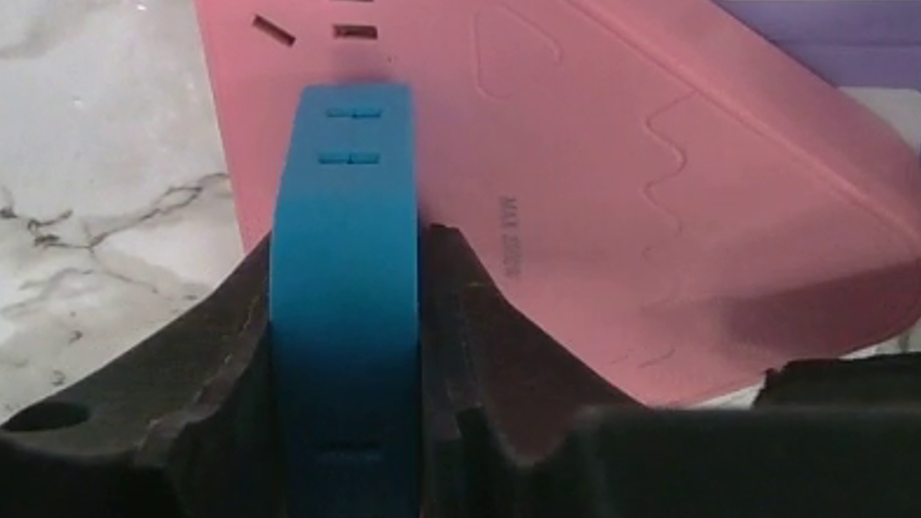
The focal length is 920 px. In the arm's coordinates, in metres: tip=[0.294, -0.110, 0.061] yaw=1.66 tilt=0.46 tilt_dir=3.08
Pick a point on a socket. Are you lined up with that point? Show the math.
Socket: pixel (692, 212)
Going straight down, the gripper lands at: (370, 251)
Error right in the image ≈ 0.049 m
Error up in the image ≈ 0.010 m
Image right, in the arm's axes = (cos(yaw), sin(yaw)) = (cos(1.66), sin(1.66)) = (-0.089, 0.996)
Image up, in the arm's axes = (-sin(yaw), cos(yaw)) = (-0.996, -0.089)
Move = error right × image right + error up × image up = 0.049 × (-0.089, 0.996) + 0.010 × (-0.996, -0.089) = (-0.014, 0.048) m
Goal = tip + move = (0.294, -0.110) + (-0.014, 0.048) = (0.280, -0.062) m
Distance to move = √((-0.014)² + 0.048²) = 0.050 m
Lined up (within 0.02 m)? 0.050 ≥ 0.02, so no
